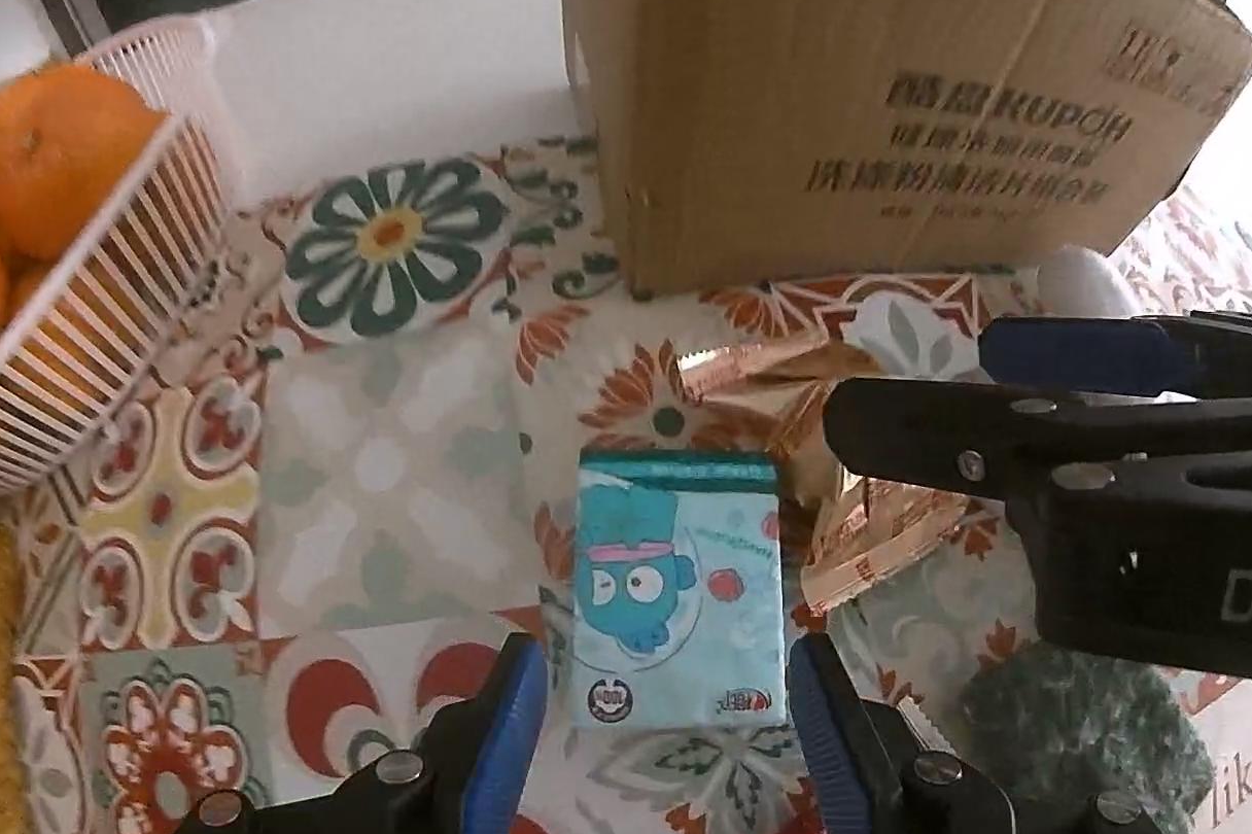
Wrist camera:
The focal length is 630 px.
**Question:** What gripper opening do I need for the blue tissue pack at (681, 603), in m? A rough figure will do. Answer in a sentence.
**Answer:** The width across the blue tissue pack at (681, 603) works out to 0.05 meters.

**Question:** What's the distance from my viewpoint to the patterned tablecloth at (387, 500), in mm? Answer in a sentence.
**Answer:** In this image, the depth of the patterned tablecloth at (387, 500) is roughly 184 millimeters.

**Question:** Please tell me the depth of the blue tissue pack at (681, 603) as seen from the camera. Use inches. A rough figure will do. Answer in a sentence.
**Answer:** The estimated depth of the blue tissue pack at (681, 603) from the camera is 6 inches.

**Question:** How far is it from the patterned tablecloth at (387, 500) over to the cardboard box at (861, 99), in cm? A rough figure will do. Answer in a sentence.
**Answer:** The distance of the patterned tablecloth at (387, 500) from the cardboard box at (861, 99) is about 18 centimeters.

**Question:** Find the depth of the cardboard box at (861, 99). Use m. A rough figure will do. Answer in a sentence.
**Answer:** The distance between the lens and the cardboard box at (861, 99) is 0.14 meters.

